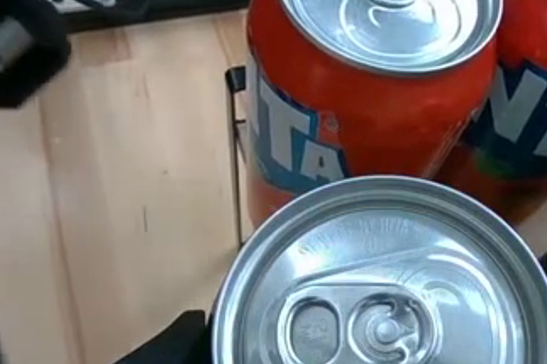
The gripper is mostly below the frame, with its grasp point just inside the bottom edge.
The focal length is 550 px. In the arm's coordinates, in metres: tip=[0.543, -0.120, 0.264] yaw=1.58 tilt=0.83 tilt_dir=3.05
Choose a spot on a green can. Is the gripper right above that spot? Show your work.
Green can: pixel (390, 354)
Where the gripper would land: (396, 341)
Error right in the picture ≈ -0.005 m
Error up in the picture ≈ -0.009 m
Picture right, in the arm's axes = (cos(yaw), sin(yaw)) = (cos(1.58), sin(1.58)) = (-0.009, 1.000)
Picture up, in the arm's axes = (-sin(yaw), cos(yaw)) = (-1.000, -0.009)
Move = error right * picture right + error up * picture up = -0.005 * (-0.009, 1.000) + (-0.009) * (-1.000, -0.009) = (0.009, -0.005) m
Goal = tip + move = (0.543, -0.120) + (0.009, -0.005) = (0.552, -0.125) m
Length of the move = sqrt(0.009^2 + (-0.005)^2) = 0.010 m
Lined up (within 0.02 m)? 0.010 < 0.02, so yes
